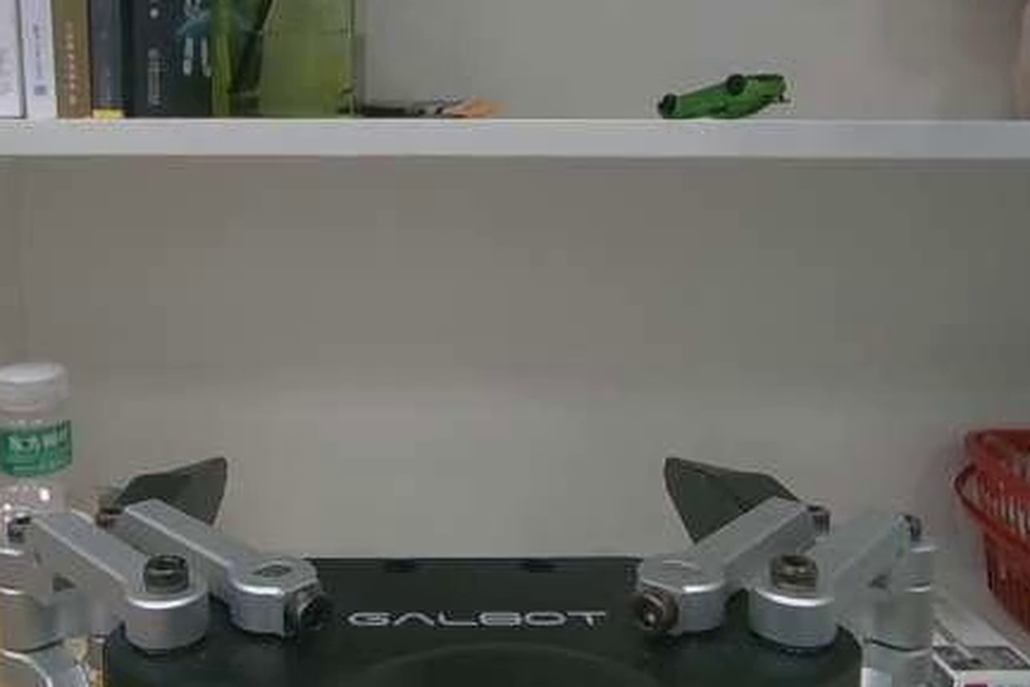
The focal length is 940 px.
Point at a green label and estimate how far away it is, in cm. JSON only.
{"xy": [32, 452], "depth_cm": 53.1}
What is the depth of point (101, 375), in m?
0.75
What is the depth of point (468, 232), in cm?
71.7
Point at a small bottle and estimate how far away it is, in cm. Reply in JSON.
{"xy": [287, 32], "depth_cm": 57.7}
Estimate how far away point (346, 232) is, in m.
0.72
